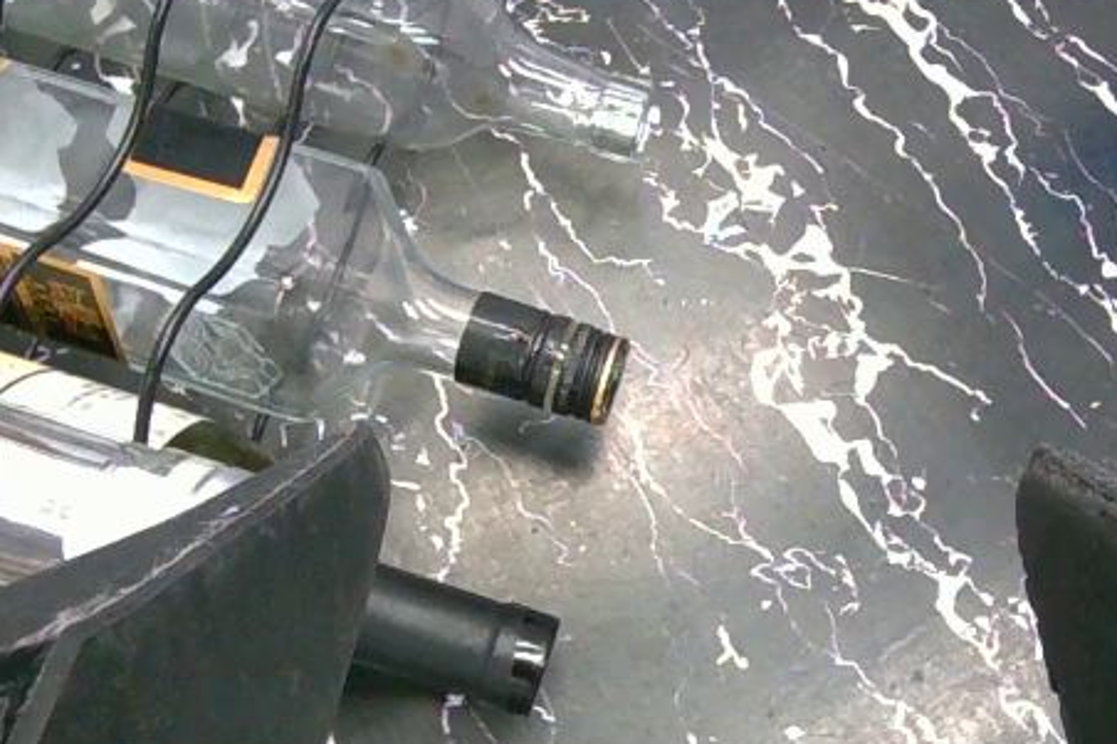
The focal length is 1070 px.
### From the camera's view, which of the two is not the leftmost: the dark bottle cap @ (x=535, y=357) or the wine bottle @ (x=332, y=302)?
The dark bottle cap

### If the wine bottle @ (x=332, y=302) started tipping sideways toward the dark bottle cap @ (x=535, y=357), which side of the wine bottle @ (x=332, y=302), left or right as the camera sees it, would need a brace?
Right

